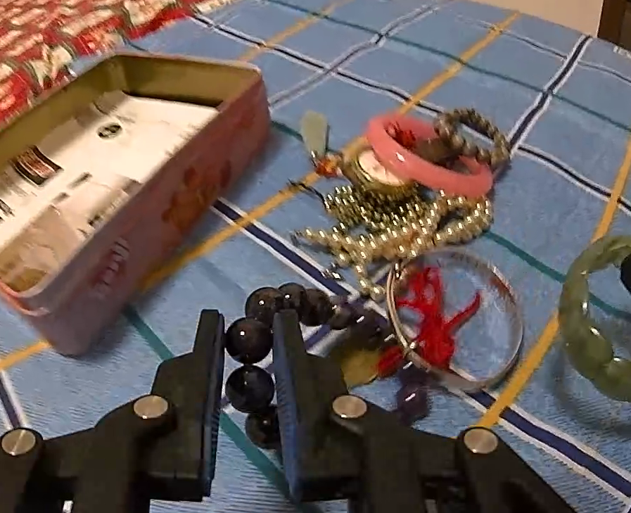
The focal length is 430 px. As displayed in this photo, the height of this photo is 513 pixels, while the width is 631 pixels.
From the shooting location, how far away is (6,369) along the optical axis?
16.5 cm

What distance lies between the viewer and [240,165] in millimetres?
252

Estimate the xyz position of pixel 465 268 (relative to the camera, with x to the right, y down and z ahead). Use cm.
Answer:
(7.3, 0.7, 20.1)

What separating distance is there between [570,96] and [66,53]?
0.525 meters

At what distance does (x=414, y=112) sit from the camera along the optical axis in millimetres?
282

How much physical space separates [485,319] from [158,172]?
163 mm

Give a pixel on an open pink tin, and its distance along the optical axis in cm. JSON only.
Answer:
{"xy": [128, 220], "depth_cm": 17.8}

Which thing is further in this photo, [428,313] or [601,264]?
[428,313]

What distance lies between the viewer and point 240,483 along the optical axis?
0.140 m

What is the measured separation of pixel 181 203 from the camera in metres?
0.210

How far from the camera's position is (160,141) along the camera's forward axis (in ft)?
0.911

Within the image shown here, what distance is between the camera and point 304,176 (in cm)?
25.0

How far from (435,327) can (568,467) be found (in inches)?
3.32

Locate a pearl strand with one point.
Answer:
(388,234)

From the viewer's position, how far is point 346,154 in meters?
0.260

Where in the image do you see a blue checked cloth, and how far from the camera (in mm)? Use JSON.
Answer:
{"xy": [557, 93], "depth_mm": 281}

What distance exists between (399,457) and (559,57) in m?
0.375

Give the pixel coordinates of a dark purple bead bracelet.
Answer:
(249,385)

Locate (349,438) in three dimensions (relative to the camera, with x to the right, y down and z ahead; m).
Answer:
(0.008, 0.035, 0.078)

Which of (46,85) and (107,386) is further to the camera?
(46,85)

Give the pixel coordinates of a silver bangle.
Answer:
[508,326]

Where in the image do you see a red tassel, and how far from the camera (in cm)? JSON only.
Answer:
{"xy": [434, 319], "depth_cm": 17.9}
